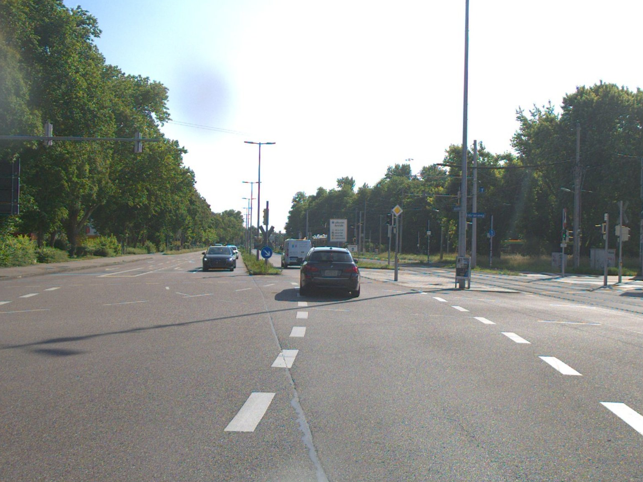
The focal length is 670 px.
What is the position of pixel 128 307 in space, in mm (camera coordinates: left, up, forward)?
(4890, -1598, 17093)

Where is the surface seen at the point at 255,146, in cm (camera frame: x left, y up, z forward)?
(489, 668, 4967)

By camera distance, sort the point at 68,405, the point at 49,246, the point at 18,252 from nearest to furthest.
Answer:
the point at 68,405 → the point at 18,252 → the point at 49,246

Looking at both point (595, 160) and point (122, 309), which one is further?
point (595, 160)

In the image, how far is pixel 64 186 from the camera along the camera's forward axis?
4856cm

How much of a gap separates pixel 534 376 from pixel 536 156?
7016cm

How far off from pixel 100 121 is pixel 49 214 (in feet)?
51.9

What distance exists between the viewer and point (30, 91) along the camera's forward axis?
34088 mm

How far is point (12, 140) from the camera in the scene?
84.8 ft

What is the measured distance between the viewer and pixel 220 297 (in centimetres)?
2014

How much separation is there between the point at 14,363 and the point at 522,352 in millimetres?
7318

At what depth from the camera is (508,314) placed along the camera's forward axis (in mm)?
17042

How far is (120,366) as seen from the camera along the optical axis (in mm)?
8648

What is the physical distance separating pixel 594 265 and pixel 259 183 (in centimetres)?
2622

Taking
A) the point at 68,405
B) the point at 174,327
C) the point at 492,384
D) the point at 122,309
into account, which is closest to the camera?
the point at 68,405

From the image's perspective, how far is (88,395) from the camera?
23.0ft

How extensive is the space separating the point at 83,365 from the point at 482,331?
751 cm

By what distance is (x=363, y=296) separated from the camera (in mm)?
21666

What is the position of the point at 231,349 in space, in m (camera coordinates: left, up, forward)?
(1.37, -1.56, 10.23)

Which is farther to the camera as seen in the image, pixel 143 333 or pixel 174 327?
pixel 174 327

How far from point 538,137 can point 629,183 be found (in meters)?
11.6

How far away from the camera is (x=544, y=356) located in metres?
10.1

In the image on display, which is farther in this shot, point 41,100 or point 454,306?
point 41,100
